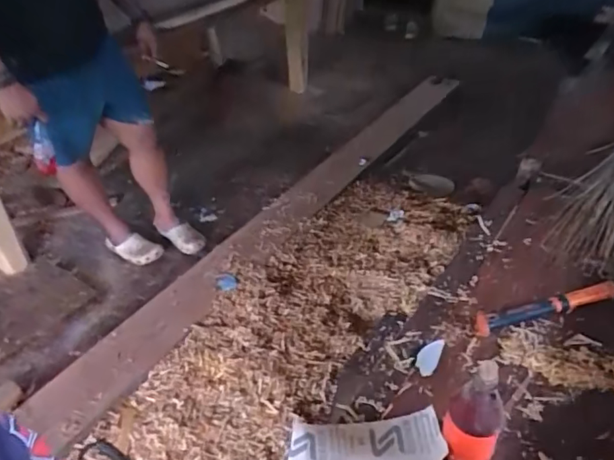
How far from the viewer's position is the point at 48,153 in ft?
5.519

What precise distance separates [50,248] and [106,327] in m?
0.598

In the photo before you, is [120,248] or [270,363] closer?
[270,363]

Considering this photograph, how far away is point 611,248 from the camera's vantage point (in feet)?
3.066

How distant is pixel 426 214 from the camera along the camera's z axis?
213.6 centimetres

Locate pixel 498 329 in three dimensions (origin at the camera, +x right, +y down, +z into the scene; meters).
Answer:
(0.321, 0.166, 0.838)

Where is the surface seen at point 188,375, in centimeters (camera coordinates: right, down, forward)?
(-38.4, 47.2, 167.2)

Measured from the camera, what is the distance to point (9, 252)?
83.14 inches

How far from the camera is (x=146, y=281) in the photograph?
6.905ft

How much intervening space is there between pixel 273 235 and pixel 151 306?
0.559 m

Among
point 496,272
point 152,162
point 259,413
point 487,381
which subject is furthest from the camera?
point 152,162

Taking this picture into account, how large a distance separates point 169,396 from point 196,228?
3.270 ft

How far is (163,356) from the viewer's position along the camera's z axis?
1.722 meters

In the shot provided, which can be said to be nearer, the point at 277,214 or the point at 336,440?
the point at 336,440

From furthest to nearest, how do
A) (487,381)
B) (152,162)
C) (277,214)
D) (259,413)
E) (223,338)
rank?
(277,214) → (152,162) → (223,338) → (259,413) → (487,381)

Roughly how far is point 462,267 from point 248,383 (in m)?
0.901

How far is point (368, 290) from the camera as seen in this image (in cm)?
186.7

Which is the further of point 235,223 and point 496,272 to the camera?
point 235,223

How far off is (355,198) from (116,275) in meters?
1.087

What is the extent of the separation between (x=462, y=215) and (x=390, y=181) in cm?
58.0

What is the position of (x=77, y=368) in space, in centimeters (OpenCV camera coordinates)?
(-74.6, 45.4, 170.2)

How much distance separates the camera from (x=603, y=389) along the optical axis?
754mm

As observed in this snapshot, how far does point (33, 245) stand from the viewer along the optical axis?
236.5 cm
